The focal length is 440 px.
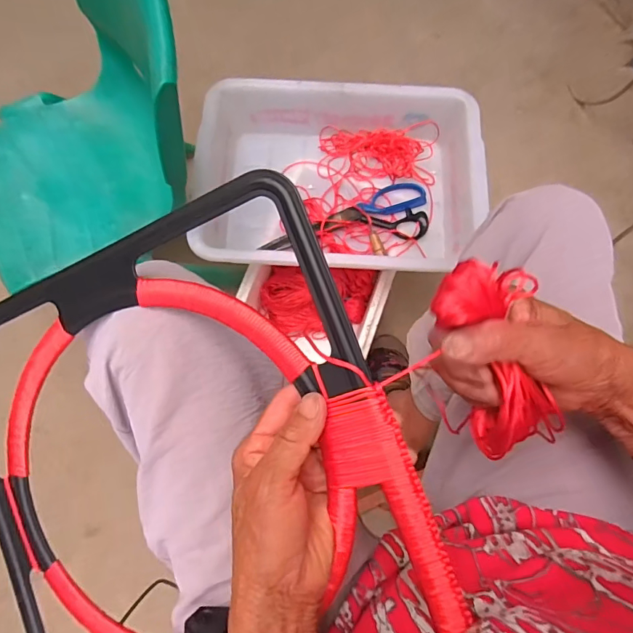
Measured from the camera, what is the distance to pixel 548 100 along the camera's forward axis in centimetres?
97.0

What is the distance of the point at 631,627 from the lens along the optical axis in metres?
0.197

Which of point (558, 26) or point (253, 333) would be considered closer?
point (253, 333)

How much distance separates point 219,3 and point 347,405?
1211mm

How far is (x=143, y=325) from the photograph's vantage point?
0.967 ft

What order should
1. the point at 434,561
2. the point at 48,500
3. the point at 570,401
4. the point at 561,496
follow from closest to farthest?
the point at 434,561 < the point at 570,401 < the point at 561,496 < the point at 48,500

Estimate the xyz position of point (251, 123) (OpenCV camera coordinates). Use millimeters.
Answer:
(-108, -320, 723)

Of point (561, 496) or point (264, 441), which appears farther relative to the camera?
point (561, 496)

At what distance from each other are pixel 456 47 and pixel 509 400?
1.007 m

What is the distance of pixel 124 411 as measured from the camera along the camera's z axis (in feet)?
1.033

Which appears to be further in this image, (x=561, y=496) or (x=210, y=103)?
(x=210, y=103)

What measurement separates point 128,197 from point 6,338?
0.969ft

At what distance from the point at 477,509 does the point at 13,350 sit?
16.32 inches

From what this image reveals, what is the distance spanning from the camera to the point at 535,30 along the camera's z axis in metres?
1.003

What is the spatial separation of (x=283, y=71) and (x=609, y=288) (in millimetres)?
907

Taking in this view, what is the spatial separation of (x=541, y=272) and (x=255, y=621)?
0.344m

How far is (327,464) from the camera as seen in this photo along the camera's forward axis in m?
0.271

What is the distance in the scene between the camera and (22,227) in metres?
0.573

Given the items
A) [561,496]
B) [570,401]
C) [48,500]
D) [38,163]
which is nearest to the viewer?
[570,401]

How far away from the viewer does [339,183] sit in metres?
0.719

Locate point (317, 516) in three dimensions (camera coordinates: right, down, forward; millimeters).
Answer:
(0, 123, 270)

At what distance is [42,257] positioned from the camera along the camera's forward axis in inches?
22.10

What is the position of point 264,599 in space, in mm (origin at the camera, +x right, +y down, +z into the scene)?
(-27, 149, 231)
